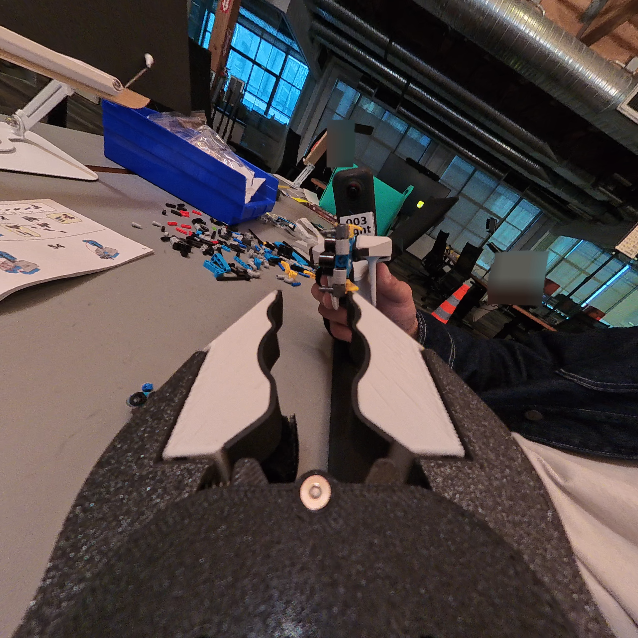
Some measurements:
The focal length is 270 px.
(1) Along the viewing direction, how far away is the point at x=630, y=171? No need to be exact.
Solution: approximately 3.65 metres
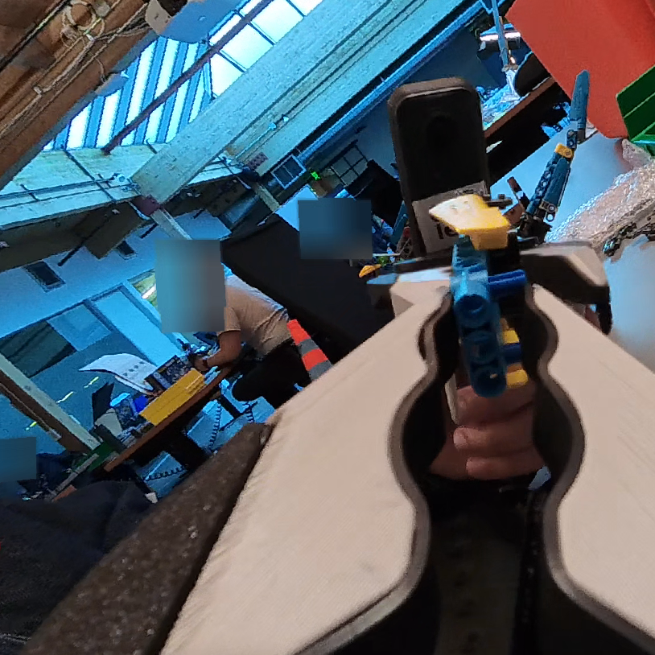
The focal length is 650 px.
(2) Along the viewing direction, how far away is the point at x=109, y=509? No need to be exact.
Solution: approximately 0.48 metres
